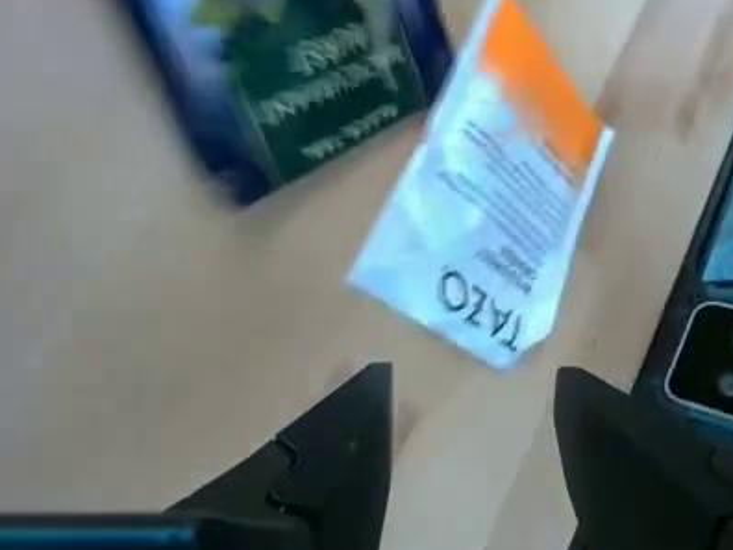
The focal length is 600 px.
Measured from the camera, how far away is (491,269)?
0.153 metres

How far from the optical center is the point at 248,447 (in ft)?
0.383

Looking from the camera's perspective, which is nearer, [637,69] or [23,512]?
[23,512]

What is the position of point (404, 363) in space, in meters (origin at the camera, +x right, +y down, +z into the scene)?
(0.009, 0.021, 0.141)

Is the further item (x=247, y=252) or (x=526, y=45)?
(x=526, y=45)

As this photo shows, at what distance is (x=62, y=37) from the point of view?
90mm

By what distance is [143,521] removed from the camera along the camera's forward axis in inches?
1.41

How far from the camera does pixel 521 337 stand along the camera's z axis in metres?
0.166

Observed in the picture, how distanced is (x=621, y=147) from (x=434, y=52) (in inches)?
3.59

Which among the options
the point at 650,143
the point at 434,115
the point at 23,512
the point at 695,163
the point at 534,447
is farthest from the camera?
the point at 695,163

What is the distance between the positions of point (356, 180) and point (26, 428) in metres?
0.071

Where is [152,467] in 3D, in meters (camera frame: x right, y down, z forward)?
(-0.036, 0.033, 0.105)

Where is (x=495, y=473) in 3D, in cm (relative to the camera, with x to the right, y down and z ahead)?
(3.8, 5.8, 17.0)

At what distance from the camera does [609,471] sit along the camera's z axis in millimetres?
79

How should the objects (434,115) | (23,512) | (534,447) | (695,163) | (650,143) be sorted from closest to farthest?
(23,512) < (434,115) < (534,447) < (650,143) < (695,163)

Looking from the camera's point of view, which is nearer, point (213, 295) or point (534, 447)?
point (213, 295)

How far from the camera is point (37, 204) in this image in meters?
0.090

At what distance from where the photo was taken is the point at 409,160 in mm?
132

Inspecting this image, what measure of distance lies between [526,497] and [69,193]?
0.154m

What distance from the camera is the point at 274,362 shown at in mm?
118

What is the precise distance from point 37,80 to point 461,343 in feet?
0.339

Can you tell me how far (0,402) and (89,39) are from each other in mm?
53

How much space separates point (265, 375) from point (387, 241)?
3.8 cm
